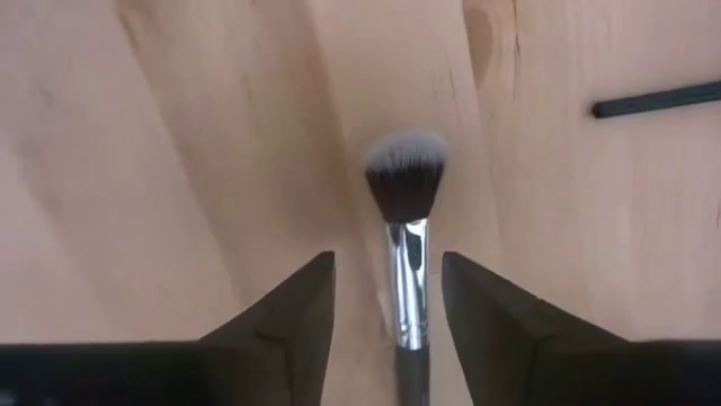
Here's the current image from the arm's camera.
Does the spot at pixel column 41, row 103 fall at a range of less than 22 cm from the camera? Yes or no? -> Yes
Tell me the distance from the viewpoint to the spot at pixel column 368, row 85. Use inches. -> It's about 4.3 in away.
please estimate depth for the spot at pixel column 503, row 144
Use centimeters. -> I'd estimate 11.7 cm.
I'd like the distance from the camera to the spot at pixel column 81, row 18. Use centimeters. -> I'd estimate 9.8 cm.
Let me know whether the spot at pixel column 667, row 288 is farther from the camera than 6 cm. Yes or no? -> Yes
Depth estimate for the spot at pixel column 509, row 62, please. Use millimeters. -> It's 109 mm away.
